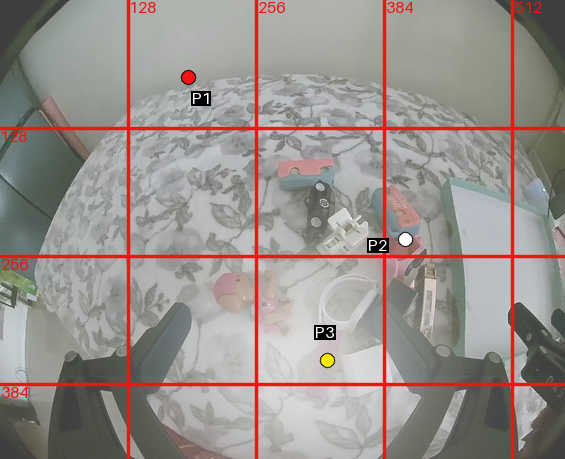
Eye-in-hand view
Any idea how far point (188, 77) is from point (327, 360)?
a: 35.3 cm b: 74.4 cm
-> b: 74.4 cm
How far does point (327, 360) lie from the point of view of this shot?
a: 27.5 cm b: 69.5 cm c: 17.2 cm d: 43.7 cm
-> c: 17.2 cm
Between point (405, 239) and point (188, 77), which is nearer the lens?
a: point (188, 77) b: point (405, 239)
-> b: point (405, 239)
